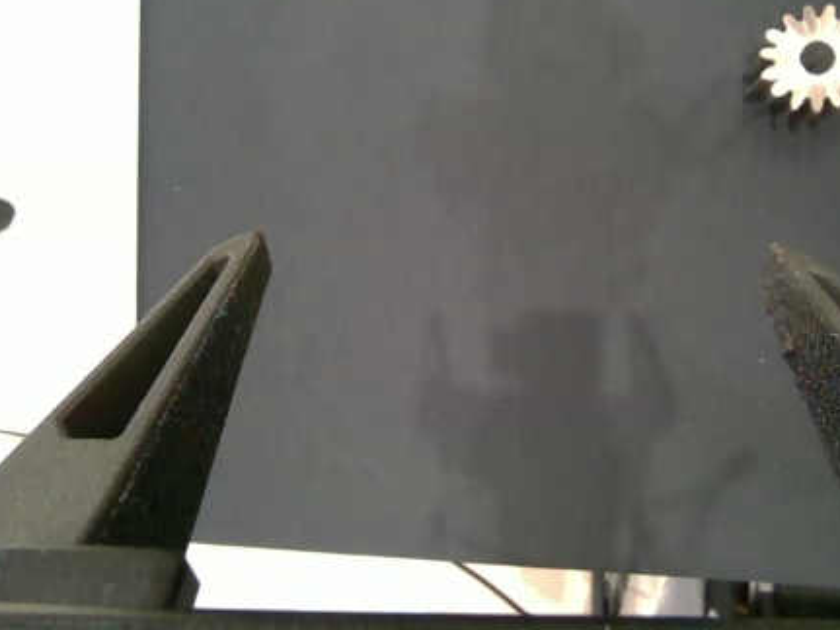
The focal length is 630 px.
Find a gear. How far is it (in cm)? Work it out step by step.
Location: (819, 51)
Edge pixels: (817, 14), (817, 112)
Size in the image = 112 − 14 = 98 px
Actual size ≈ 4.7 cm
Distance = focal length × actual size ÷ size in the image = 630 × 4.7 ÷ 98 = 30.2 cm
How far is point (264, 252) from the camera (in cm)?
12.3
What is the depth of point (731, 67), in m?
0.331
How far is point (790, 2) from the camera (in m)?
0.327
